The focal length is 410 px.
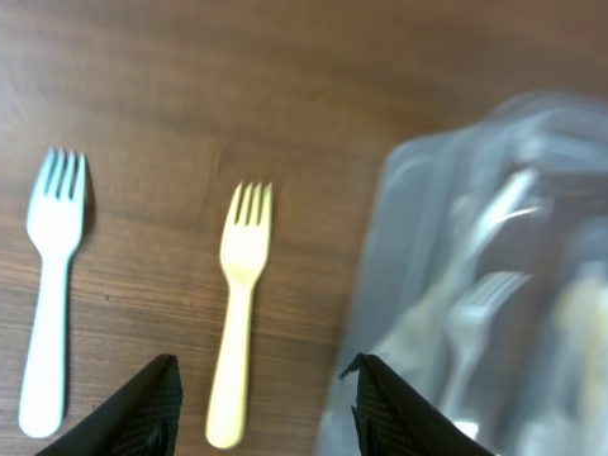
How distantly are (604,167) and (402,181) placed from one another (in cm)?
14.1

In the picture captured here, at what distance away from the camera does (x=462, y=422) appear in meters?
0.287

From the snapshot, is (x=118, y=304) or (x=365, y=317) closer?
(x=118, y=304)

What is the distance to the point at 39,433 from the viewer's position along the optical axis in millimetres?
216

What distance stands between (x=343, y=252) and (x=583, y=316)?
0.180 meters

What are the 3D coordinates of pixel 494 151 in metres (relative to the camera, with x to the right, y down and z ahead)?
(0.115, -0.047, 0.259)

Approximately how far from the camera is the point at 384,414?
75 millimetres

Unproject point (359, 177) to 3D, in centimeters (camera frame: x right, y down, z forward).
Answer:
(3.1, -2.9, 24.1)

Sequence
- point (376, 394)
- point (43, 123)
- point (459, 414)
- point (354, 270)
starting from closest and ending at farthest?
point (376, 394), point (43, 123), point (354, 270), point (459, 414)

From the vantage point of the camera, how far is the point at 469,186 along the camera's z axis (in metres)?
0.258

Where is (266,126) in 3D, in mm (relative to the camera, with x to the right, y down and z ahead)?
(-21, -56, 224)

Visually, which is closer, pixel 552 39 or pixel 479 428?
pixel 552 39

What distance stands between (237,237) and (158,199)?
4.7 centimetres

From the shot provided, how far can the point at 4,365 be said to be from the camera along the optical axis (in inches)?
8.28

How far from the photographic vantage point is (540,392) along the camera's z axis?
297 millimetres

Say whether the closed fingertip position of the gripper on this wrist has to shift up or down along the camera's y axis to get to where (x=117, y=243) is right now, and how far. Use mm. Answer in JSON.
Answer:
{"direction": "up", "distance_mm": 25}

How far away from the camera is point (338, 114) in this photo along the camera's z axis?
0.762 feet

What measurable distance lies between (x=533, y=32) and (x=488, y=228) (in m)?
0.119

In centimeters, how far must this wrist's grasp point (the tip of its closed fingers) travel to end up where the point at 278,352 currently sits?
15.8

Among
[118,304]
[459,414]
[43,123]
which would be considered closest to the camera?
[43,123]

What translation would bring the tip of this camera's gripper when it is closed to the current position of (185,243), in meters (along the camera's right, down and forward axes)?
(-0.057, -0.025, 0.129)

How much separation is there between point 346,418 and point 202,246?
0.479 feet

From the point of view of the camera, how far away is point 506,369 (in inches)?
11.32

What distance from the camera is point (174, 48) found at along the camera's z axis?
206 millimetres

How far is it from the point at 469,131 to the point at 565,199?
83 millimetres

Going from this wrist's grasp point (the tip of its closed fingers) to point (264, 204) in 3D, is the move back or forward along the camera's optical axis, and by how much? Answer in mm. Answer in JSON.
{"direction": "forward", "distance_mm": 135}
